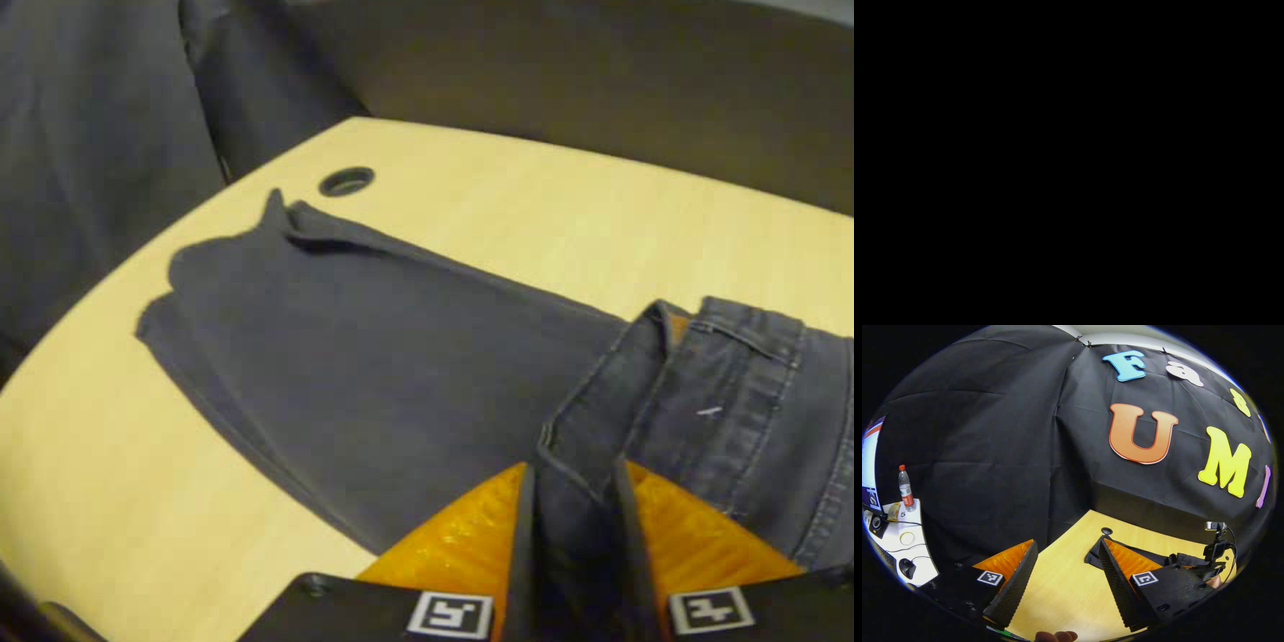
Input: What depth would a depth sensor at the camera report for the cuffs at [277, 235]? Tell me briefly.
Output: Maybe 14 inches.
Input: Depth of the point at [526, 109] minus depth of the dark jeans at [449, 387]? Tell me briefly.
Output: Looks like 6 inches.
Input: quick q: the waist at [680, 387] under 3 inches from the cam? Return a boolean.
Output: False
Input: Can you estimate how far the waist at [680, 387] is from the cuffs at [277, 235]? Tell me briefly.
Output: Straight line: 12 inches.
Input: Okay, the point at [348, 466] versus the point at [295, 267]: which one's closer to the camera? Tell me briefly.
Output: The point at [348, 466], I think.
